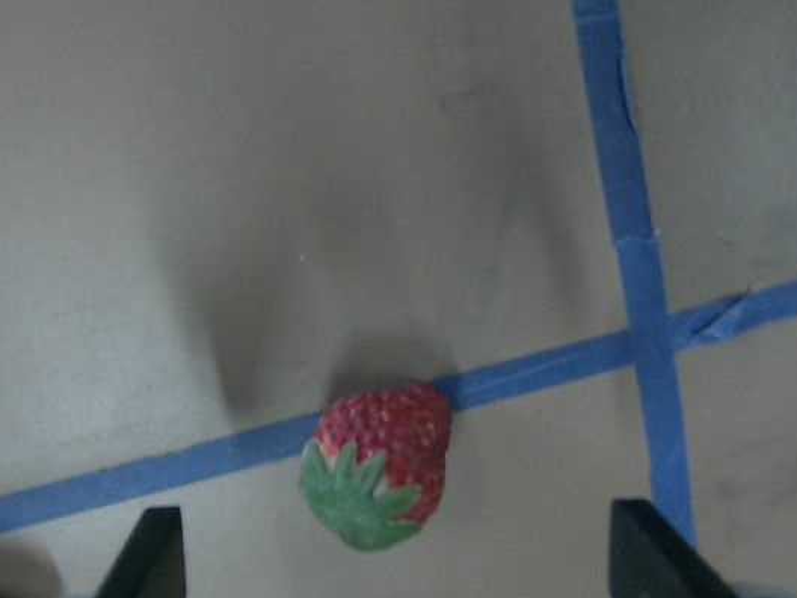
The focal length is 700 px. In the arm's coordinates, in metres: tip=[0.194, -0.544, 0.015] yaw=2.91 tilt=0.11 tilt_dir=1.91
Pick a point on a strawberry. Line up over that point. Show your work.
Strawberry: pixel (372, 476)
Spot straight below the gripper: (392, 519)
Offset right in the image ~ -0.006 m
Offset up in the image ~ 0.019 m
Image right, in the arm's axes = (cos(yaw), sin(yaw)) = (cos(2.91), sin(2.91)) = (-0.973, 0.230)
Image up, in the arm's axes = (-sin(yaw), cos(yaw)) = (-0.230, -0.973)
Move = offset right * image right + offset up * image up = -0.006 * (-0.973, 0.230) + 0.019 * (-0.230, -0.973) = (0.001, -0.020) m
Target = tip + move = (0.194, -0.544) + (0.001, -0.020) = (0.195, -0.564) m
Distance to move = sqrt(0.001**2 + (-0.020)**2) = 0.02002 m
Lined up before moving (within 0.02 m)? 0.02002 >= 0.02, so no
